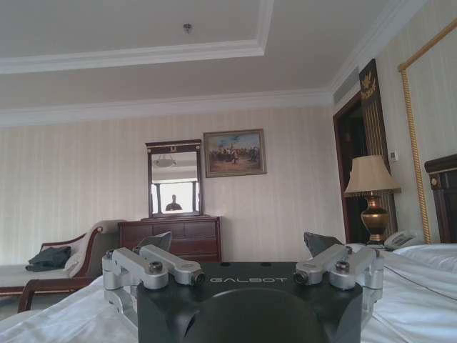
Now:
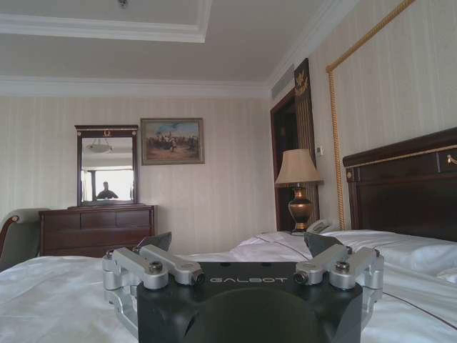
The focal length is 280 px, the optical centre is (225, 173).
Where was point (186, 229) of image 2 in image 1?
[250, 240]
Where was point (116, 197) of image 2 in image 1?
[183, 209]
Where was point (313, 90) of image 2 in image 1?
[382, 92]
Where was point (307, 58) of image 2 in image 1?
[374, 59]
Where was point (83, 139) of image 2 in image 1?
[152, 155]
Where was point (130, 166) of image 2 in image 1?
[195, 179]
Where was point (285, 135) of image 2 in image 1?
[352, 141]
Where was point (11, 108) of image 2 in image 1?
[93, 131]
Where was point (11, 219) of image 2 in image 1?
[97, 229]
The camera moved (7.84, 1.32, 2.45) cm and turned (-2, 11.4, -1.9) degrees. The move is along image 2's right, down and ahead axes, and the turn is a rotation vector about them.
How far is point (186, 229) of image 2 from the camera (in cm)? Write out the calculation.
In image 1: (250, 240)
Lens distortion: small
With the camera's turn undone = (250, 240) rotated by (2, -11.4, 1.9) degrees = (192, 230)
Disparity in x = 192 - 186 = 6 px, too small to triangulate
Depth by eye: about 356.8 cm
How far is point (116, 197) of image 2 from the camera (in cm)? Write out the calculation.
In image 1: (183, 209)
Lens distortion: small
With the camera's turn undone = (183, 209) rotated by (2, -11.4, 1.9) degrees = (123, 198)
Disparity in x = 123 - 116 = 7 px, too small to triangulate
Depth by eye: about 343.3 cm
